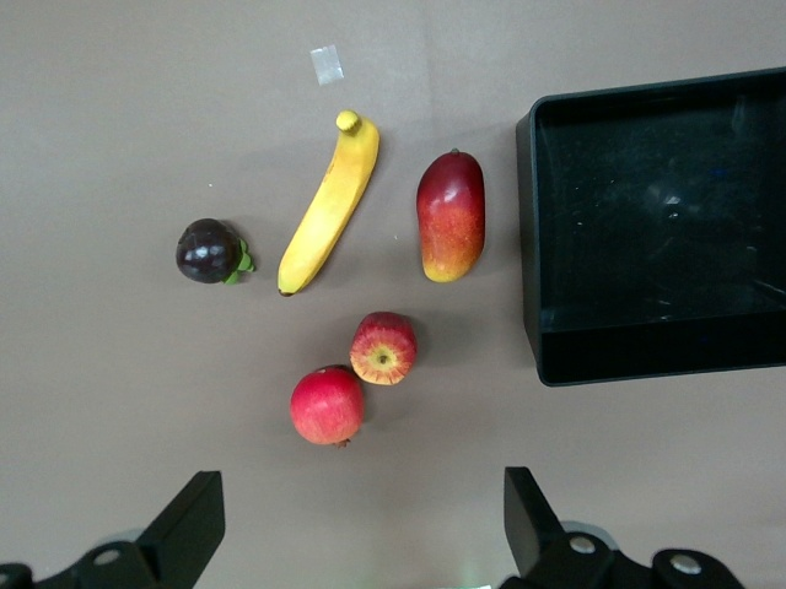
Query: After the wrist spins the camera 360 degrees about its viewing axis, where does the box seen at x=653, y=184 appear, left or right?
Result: right
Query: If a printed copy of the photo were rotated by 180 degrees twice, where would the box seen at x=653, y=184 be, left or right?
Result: right
